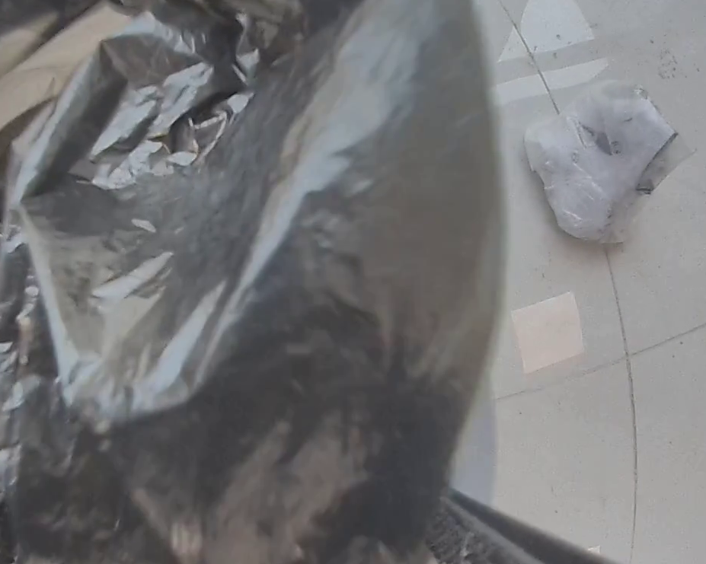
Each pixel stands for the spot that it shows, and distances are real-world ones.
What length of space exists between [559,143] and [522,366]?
17.3cm

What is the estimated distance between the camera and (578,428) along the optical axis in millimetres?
327

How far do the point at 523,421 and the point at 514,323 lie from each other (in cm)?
8.4

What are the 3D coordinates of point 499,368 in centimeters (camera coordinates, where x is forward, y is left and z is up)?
(32.9, -12.4, -6.9)

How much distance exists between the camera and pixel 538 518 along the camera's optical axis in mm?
330

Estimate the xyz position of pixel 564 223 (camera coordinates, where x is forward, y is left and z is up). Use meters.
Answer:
(0.304, -0.165, 0.045)

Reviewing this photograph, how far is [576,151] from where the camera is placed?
10.99 inches

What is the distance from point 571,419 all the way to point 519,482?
0.069 m

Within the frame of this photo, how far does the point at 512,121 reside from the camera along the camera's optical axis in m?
0.323

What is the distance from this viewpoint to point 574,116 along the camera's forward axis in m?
0.280

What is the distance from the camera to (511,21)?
31.9 cm

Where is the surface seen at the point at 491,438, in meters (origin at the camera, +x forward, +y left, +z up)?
(0.331, -0.124, -0.130)

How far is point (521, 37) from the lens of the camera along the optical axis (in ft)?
1.049

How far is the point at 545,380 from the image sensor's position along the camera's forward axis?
12.91 inches

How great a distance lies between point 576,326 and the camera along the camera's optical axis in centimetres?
32.6
